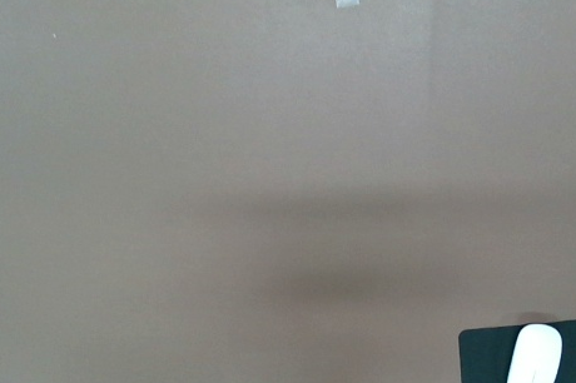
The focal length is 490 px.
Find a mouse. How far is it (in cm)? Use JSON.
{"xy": [540, 346], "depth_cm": 60.3}
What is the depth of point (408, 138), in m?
0.55
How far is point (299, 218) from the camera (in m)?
0.59
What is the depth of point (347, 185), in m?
0.57
